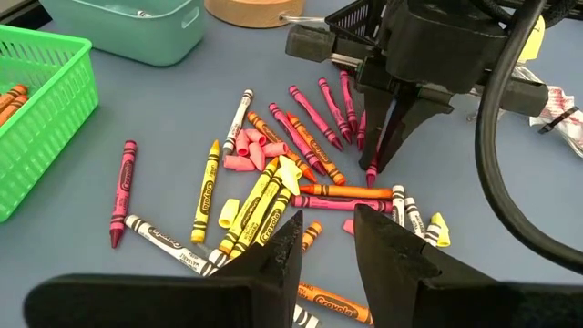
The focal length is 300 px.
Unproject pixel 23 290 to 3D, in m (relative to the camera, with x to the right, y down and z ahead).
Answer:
(-0.164, 0.074, 0.177)

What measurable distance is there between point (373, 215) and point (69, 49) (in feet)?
0.91

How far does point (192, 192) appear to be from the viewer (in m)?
0.23

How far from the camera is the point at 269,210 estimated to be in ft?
0.73

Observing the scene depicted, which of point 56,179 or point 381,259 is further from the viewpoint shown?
point 56,179

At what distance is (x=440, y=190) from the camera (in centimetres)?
25.4

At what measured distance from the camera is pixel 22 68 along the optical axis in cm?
25.5

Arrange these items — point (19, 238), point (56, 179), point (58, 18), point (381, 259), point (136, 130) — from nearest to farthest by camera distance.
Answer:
1. point (381, 259)
2. point (19, 238)
3. point (56, 179)
4. point (136, 130)
5. point (58, 18)

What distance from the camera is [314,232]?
0.695ft

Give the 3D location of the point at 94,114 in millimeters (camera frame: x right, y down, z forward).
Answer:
(-181, -48, 264)

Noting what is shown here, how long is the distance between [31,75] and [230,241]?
23.7 cm

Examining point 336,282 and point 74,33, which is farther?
point 74,33

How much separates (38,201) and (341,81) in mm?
288

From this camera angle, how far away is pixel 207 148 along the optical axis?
255mm

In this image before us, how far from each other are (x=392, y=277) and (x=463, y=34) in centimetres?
12.5

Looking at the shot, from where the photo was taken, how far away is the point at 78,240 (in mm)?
197

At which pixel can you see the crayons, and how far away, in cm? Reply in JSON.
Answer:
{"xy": [274, 173], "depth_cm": 24.0}

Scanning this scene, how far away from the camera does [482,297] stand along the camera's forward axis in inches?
1.59
